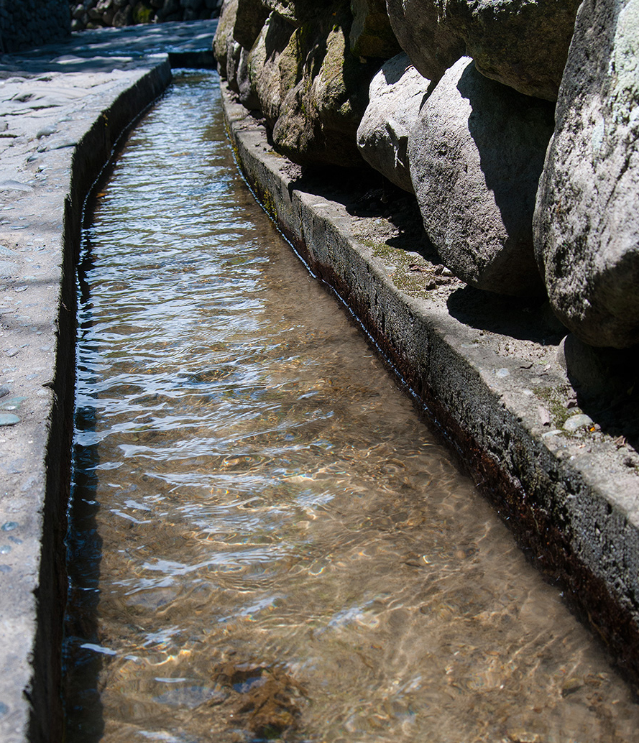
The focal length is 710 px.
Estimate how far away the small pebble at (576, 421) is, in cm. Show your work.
Endpoints: (562, 428), (590, 418)
Physical size ~ 8.2 cm
Size in the image = sqrt((590 - 562)**2 + (428 - 418)**2) = 30 px
Depth = focal length * physical size / size in the image = 710 * 8.2 / 30 = 194.1 cm
